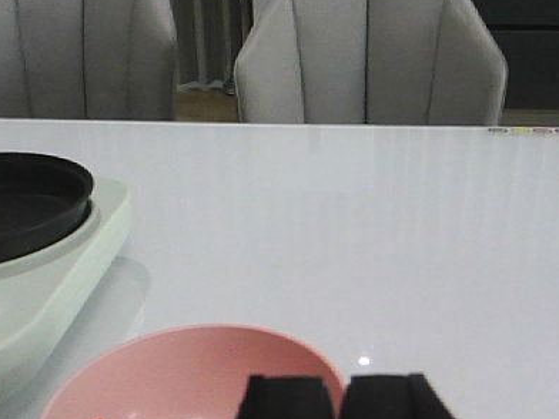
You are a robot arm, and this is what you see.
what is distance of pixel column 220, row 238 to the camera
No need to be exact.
608mm
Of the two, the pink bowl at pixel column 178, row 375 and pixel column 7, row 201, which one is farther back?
pixel column 7, row 201
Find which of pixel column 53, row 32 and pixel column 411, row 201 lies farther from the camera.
pixel column 53, row 32
